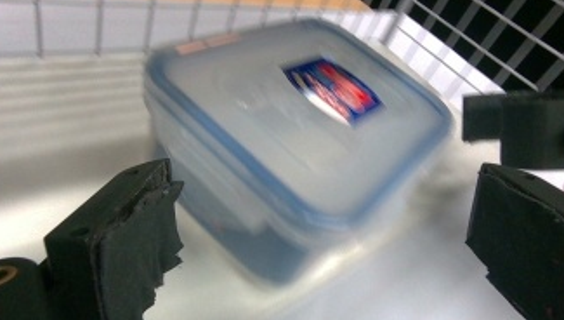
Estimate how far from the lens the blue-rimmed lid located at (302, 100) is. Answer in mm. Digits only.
142
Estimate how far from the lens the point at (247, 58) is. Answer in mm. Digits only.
148
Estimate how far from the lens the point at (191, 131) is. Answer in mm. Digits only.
116
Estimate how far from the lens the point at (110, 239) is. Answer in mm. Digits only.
65
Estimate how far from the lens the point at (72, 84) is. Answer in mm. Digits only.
179
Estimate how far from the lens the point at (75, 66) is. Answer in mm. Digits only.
189
